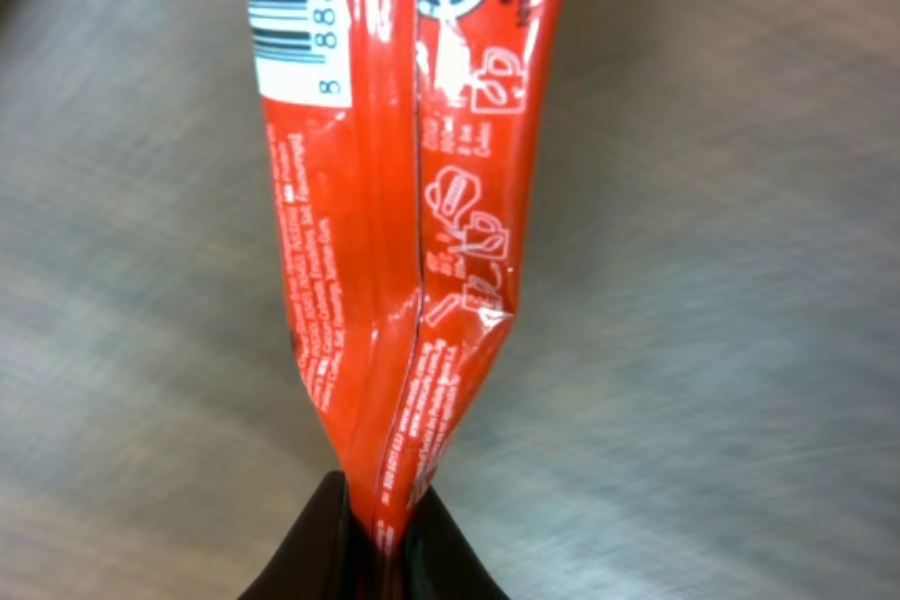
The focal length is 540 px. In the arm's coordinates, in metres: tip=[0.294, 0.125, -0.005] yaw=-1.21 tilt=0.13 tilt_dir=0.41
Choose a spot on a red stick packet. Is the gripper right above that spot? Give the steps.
Red stick packet: pixel (417, 117)
Going straight down, the gripper lands at: (375, 497)
Gap right in the image ≈ 0.004 m
Gap up in the image ≈ 0.062 m
Image right, in the arm's axes = (cos(yaw), sin(yaw)) = (cos(-1.21), sin(-1.21)) = (0.353, -0.936)
Image up, in the arm's axes = (-sin(yaw), cos(yaw)) = (0.936, 0.353)
Move = gap right × image right + gap up × image up = 0.004 × (0.353, -0.936) + 0.062 × (0.936, 0.353) = (0.059, 0.018) m
New position = tip + move = (0.294, 0.125) + (0.059, 0.018) = (0.353, 0.143) m
Length of the move = √(0.059² + 0.018²) = 0.062 m
Lined up (within 0.02 m)? 0.062 ≥ 0.02, so no
